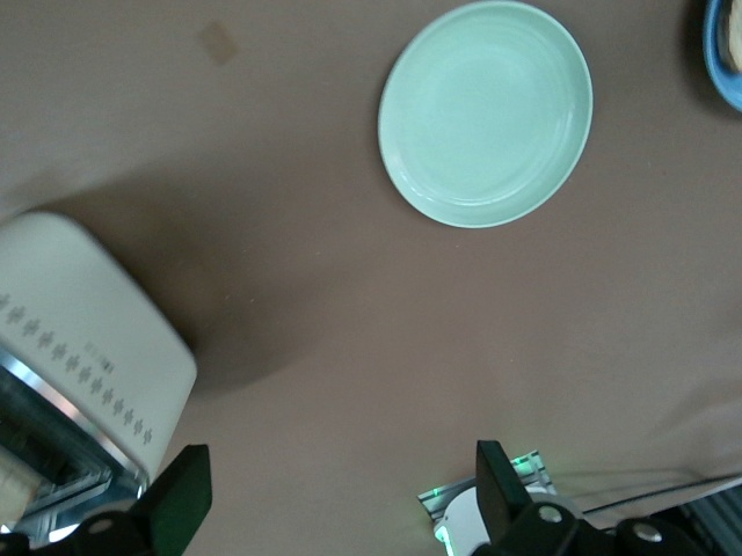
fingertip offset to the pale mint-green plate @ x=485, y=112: right: 11 cm, up: 20 cm, forward: 28 cm
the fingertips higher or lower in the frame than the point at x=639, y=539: higher
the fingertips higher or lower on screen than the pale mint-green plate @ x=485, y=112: lower
